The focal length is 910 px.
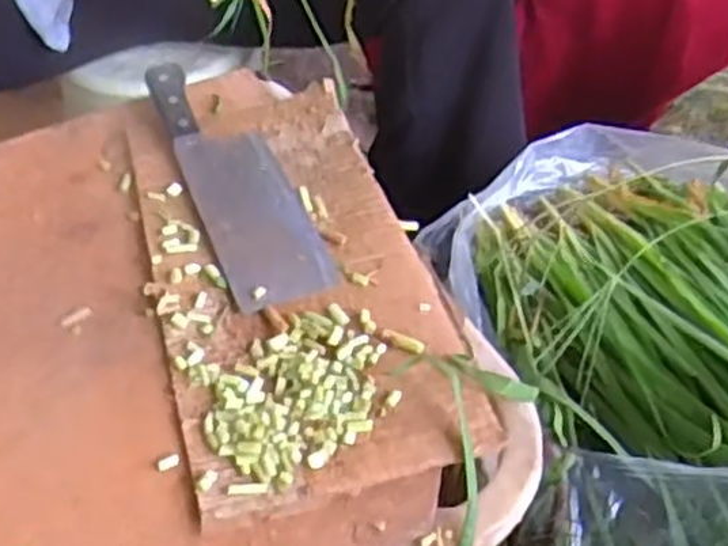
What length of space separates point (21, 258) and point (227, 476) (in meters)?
0.245

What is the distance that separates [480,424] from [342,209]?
0.197 metres

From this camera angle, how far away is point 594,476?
0.559 meters

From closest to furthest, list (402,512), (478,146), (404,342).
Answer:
(402,512)
(404,342)
(478,146)

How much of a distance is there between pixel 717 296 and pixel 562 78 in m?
0.476

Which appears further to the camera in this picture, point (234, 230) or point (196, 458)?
point (234, 230)

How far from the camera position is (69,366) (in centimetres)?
55.8

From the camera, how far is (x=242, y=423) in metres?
0.513

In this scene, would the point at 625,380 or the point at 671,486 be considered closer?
the point at 671,486

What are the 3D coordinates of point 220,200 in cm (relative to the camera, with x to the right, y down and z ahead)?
(-10.1, -5.1, 63.8)

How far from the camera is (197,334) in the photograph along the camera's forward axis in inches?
22.28

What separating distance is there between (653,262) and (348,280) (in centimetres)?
22.2

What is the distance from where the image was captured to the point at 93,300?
59.5 centimetres

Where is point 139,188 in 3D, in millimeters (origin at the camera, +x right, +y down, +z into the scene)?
(-165, -62, 663)

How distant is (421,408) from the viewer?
52.1 cm

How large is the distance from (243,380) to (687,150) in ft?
1.334

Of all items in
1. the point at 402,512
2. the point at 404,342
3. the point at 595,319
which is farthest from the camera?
the point at 595,319

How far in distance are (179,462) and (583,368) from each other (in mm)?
272

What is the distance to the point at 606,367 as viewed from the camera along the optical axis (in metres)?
0.603

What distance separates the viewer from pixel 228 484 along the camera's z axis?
19.29 inches

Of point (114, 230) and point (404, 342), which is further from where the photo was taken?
point (114, 230)

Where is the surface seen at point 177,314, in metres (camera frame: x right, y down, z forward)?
(-0.118, 0.026, 0.573)

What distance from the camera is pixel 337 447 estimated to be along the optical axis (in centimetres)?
50.7
